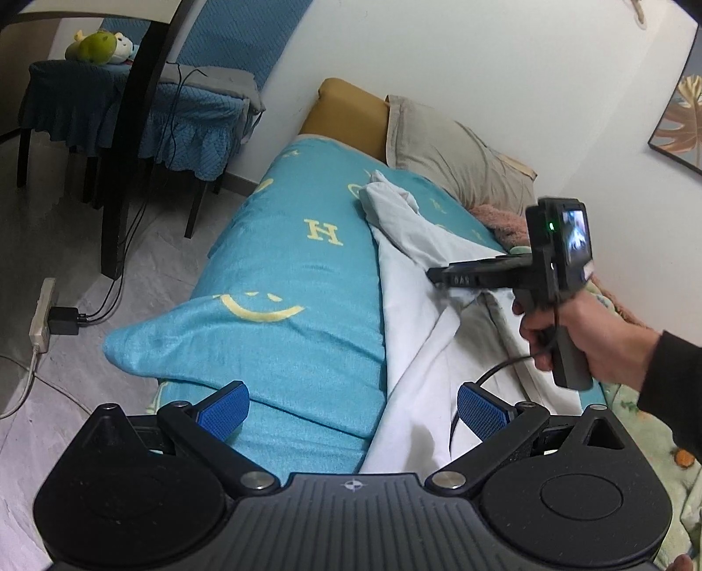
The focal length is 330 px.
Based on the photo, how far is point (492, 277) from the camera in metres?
0.286

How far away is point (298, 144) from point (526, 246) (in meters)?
0.654

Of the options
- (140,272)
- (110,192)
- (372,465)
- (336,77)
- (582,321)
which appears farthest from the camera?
(336,77)

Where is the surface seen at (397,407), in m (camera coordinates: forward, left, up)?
(0.202, -0.028, -0.065)

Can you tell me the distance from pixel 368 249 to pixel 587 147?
1418 mm

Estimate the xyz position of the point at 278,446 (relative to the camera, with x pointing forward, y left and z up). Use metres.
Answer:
(0.161, 0.040, -0.075)

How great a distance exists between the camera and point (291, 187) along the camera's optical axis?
1.487 ft

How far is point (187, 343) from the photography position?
0.205m

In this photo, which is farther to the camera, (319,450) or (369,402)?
(369,402)

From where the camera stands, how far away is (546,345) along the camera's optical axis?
259 mm

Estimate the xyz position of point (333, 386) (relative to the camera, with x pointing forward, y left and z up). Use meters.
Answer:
(0.204, 0.013, -0.051)

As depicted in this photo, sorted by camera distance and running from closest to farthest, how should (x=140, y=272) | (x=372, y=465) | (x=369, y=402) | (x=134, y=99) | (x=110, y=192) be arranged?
(x=372, y=465)
(x=369, y=402)
(x=134, y=99)
(x=110, y=192)
(x=140, y=272)

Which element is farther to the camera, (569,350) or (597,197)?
(597,197)

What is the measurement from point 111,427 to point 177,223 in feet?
3.167

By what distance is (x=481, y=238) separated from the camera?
0.832 meters

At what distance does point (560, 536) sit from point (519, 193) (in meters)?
1.251

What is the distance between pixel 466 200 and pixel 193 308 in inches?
38.06

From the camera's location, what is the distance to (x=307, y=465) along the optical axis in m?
0.158

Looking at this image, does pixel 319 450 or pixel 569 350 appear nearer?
pixel 319 450

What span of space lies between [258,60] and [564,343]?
1.168 m

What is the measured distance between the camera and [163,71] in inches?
21.72

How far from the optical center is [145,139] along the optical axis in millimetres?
624

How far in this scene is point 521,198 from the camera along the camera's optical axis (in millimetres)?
1055
